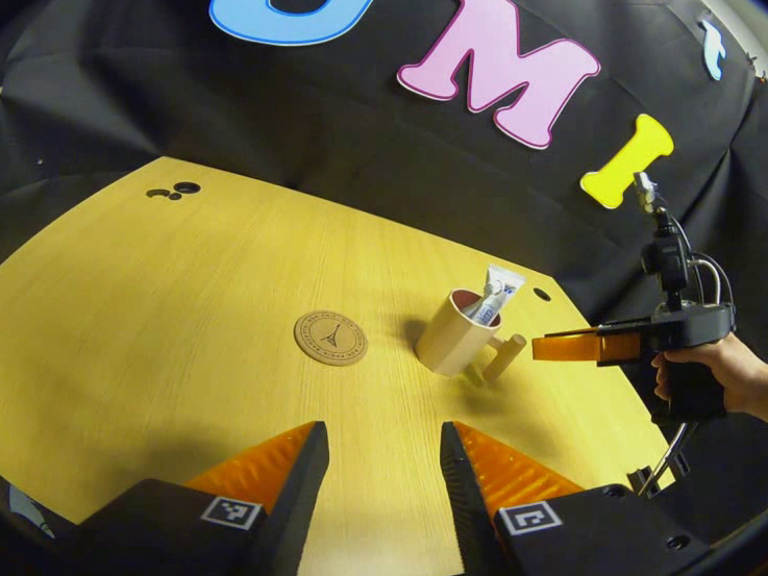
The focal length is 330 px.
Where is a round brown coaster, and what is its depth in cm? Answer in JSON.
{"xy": [330, 337], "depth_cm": 38.0}
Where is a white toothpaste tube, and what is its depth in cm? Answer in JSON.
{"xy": [505, 280], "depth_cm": 35.1}
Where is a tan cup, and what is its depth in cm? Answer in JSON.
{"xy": [455, 337], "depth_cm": 38.4}
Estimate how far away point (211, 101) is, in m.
0.485
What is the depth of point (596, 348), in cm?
25.7
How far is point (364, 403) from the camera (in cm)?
32.4
